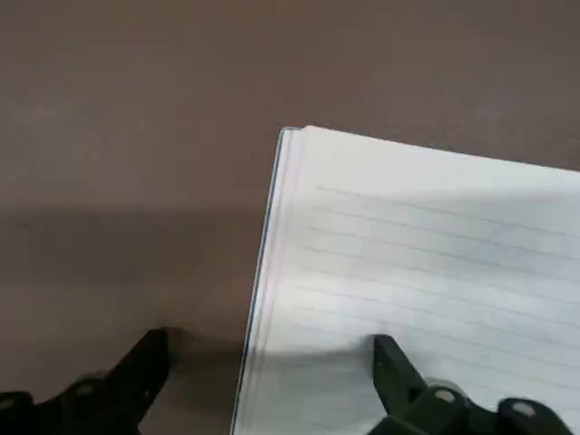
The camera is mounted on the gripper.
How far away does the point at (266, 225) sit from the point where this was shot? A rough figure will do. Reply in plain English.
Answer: The point at (266, 225) sits 5 in from the camera.
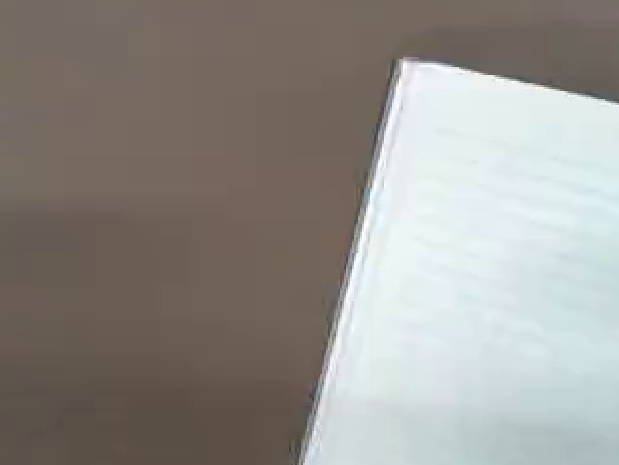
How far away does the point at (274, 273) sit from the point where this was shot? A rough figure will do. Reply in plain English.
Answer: The point at (274, 273) sits 12 in from the camera.
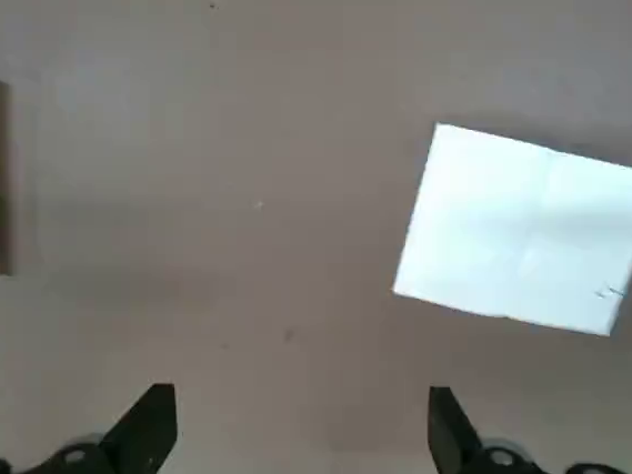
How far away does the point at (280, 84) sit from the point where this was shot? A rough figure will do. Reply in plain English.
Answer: The point at (280, 84) sits 19 in from the camera.
